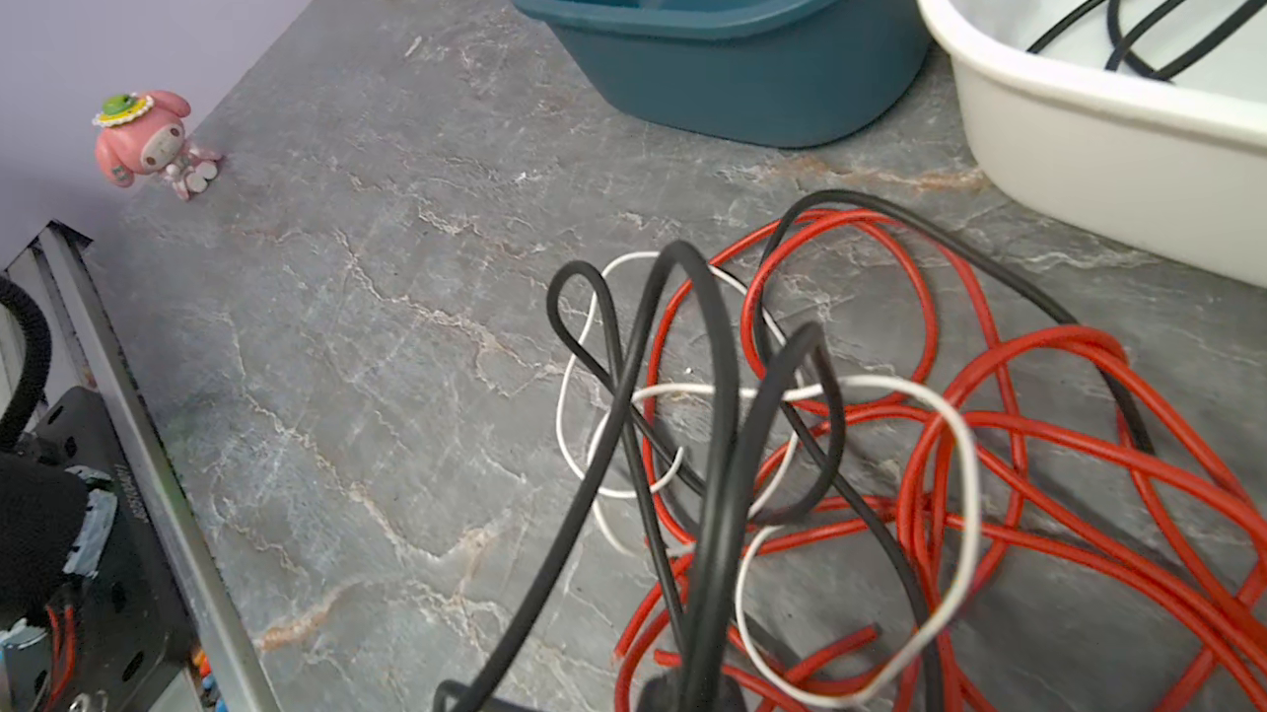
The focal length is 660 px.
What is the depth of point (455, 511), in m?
0.230
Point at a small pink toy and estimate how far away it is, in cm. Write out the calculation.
Position in the image: (145, 139)
Opposite edges: (150, 173), (167, 91)
Span in the image = sqrt((167 - 150)^2 + (173 - 91)^2) = 84 px
Actual span: about 4.7 cm
Distance = focal length * actual span / span in the image = 660 * 4.7 / 84 = 36.9 cm
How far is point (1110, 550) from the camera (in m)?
0.142
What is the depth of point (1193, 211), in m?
0.144
